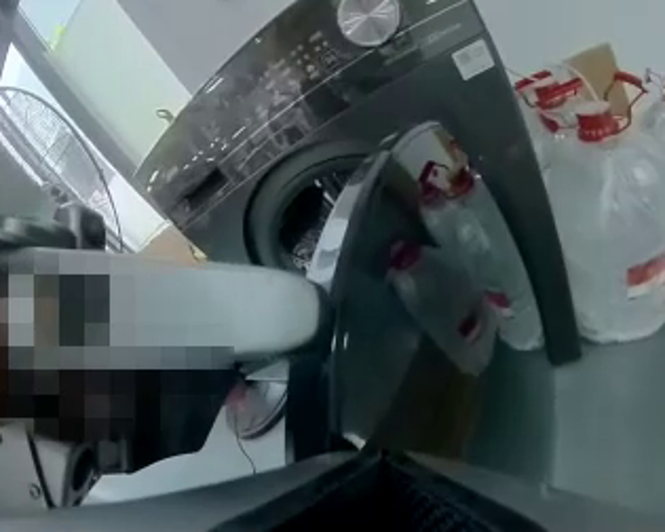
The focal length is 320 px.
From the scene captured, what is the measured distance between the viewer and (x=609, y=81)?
0.713 metres

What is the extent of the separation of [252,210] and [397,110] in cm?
27.9

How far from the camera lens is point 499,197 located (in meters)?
0.397

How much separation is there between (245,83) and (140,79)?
61.31 inches

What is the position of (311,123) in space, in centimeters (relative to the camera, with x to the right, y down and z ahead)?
(-2.9, -17.9, 39.0)

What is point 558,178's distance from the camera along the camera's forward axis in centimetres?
48.0

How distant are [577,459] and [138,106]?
2.274 metres

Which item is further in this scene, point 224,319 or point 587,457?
point 587,457

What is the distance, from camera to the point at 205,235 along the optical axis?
58.7cm

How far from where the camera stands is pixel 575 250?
19.05 inches

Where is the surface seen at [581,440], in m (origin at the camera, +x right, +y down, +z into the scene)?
(0.516, 0.363, 0.486)

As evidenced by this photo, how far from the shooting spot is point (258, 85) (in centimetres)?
37.5

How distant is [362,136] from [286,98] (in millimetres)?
105

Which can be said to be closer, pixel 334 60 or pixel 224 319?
pixel 224 319

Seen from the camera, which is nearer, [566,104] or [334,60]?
[334,60]

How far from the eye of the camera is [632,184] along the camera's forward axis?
1.236 ft

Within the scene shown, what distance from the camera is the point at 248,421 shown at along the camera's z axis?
119.8 centimetres

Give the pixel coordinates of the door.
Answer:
(410,292)
